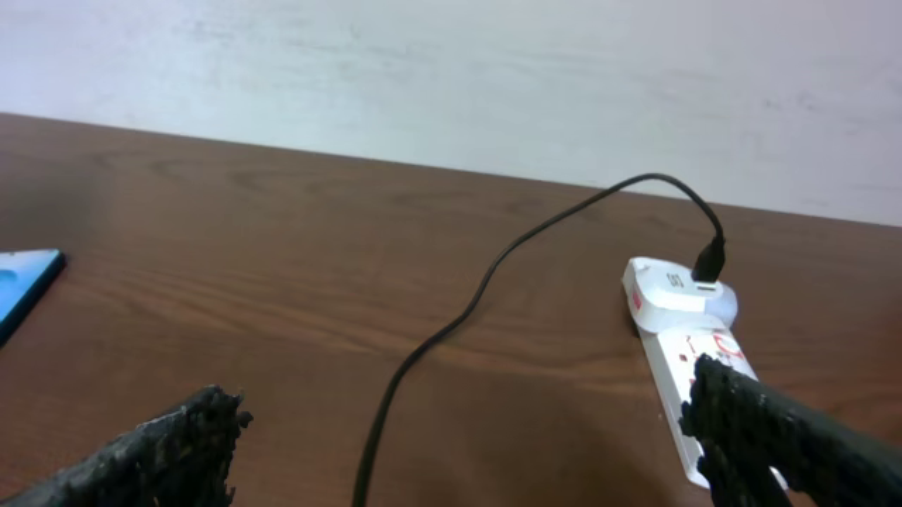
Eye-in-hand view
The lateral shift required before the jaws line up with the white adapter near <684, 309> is sixteen centimetres to the right.
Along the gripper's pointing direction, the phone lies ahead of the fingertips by twenty-five centimetres.
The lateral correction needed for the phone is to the left.
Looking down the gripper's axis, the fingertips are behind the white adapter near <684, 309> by twenty centimetres.
